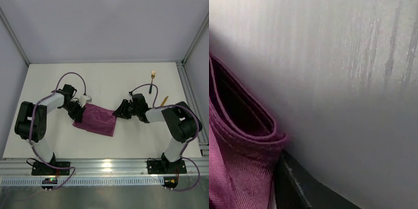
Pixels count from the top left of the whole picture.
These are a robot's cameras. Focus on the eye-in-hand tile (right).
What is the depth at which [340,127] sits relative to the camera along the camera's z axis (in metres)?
0.13

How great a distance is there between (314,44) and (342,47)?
1.1 cm

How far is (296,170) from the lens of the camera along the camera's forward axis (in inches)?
4.82

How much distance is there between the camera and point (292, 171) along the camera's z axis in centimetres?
12.1

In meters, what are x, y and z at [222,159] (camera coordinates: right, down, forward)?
(-0.037, 0.023, 0.157)

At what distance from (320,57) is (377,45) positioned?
2.1 cm

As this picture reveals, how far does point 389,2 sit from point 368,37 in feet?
0.04

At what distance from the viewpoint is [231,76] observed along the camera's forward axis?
15.7cm

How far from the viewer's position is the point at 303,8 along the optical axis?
0.13 meters

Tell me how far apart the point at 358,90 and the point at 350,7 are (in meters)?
0.03

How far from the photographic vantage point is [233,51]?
0.16 metres

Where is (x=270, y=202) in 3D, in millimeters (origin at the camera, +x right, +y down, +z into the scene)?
(-18, 41, 163)

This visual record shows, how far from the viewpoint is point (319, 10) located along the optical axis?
0.13m

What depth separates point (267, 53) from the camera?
0.14 metres

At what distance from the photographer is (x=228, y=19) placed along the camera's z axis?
0.505 ft

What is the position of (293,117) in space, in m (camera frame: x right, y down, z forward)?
(-0.008, 0.005, 0.145)

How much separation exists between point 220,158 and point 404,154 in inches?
3.05
